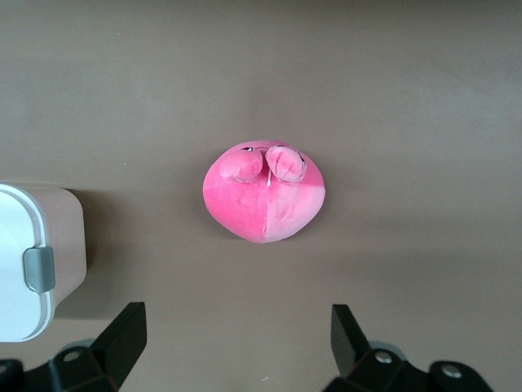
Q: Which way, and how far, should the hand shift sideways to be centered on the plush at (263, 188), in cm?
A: right by 1.4
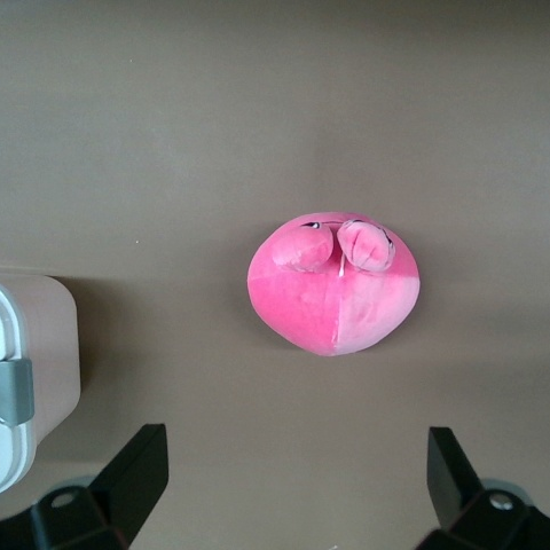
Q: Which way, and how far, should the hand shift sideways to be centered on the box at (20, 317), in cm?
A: left by 29.6
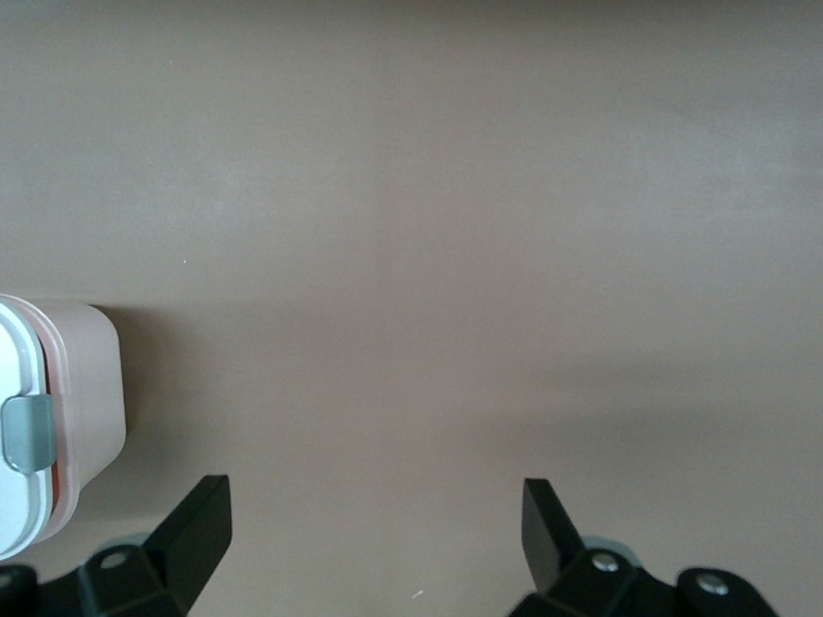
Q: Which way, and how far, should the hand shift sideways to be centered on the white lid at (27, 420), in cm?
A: left by 31.5
